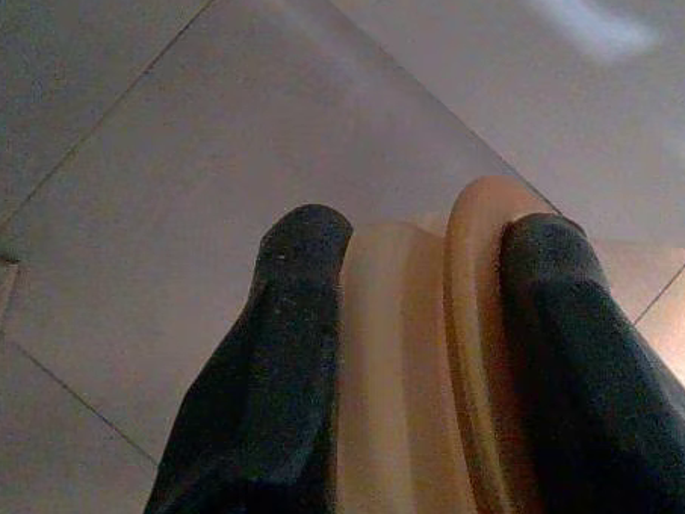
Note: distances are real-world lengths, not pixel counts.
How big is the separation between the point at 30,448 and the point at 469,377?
0.75 meters

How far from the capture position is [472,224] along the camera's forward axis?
9.2cm

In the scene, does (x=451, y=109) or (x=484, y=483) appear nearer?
(x=484, y=483)

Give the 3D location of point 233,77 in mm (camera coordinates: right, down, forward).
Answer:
(-120, -199, 678)

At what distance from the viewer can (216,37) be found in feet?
2.22

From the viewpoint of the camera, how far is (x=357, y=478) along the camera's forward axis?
0.230ft

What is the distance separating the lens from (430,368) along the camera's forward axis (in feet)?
0.25

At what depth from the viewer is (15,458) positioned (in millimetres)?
707

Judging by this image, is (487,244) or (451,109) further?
(451,109)

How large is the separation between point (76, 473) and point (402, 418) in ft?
2.42

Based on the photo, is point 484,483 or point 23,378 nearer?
point 484,483

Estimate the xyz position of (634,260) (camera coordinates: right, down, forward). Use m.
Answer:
(0.330, 0.004, 0.678)

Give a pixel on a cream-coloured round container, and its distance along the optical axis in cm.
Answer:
(407, 377), 7.5 cm

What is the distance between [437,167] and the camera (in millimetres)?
671

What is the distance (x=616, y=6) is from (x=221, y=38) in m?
0.50

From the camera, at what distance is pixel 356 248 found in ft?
0.32

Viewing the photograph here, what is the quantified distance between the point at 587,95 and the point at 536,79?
48 millimetres

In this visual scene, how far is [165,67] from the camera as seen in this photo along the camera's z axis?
68.1 centimetres
